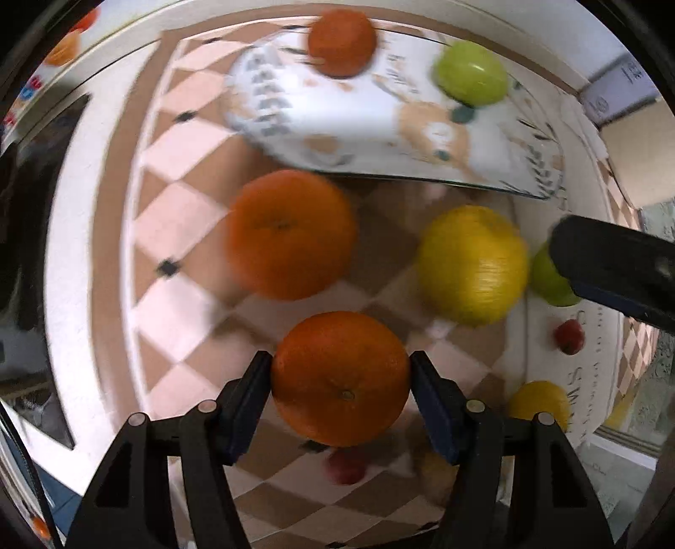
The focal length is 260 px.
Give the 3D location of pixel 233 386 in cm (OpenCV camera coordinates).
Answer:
(-4.0, 3.8, 8.8)

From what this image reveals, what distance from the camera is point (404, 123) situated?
0.150 meters

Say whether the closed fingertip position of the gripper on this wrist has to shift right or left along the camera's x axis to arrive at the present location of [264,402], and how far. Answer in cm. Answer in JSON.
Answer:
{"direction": "left", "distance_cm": 3.1}

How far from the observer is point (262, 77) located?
132 millimetres

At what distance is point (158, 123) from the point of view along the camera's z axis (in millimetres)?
138

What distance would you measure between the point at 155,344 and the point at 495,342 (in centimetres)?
23.2

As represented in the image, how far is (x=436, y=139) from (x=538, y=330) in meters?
0.169

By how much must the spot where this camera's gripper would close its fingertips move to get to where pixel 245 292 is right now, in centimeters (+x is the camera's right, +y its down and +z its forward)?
(-5.3, -3.1, 1.1)

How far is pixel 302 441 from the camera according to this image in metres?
0.141

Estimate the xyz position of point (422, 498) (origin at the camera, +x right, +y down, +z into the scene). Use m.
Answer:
(0.066, 0.169, 0.146)

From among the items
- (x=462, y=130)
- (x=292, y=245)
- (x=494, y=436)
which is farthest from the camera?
(x=462, y=130)

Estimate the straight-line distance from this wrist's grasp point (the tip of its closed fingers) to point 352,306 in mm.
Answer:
30

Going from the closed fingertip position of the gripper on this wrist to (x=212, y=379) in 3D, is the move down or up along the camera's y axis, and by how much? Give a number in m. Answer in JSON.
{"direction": "down", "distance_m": 0.022}

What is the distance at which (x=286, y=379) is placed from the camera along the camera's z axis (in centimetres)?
9.8

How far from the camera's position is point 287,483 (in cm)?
13.7

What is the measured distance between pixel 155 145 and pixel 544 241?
32.5 cm

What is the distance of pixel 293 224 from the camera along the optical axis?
99 millimetres

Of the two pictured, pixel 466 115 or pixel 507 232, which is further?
pixel 466 115

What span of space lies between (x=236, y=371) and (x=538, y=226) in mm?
254

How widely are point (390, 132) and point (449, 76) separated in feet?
0.235

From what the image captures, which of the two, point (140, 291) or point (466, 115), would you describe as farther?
point (466, 115)

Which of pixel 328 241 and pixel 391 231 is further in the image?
pixel 391 231

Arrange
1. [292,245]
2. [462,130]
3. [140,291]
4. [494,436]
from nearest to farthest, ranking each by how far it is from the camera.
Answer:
[494,436]
[292,245]
[140,291]
[462,130]

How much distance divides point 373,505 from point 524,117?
36.0 centimetres

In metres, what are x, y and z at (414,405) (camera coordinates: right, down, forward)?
(0.049, 0.077, 0.149)

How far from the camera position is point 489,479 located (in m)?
0.042

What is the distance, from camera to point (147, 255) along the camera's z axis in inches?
5.32
